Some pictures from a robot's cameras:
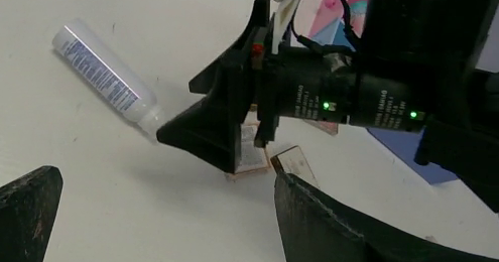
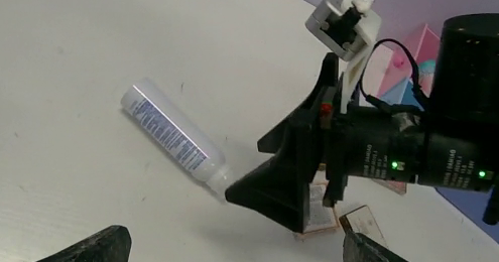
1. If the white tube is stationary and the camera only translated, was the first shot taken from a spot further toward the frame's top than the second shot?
no
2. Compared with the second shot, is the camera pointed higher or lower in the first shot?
lower
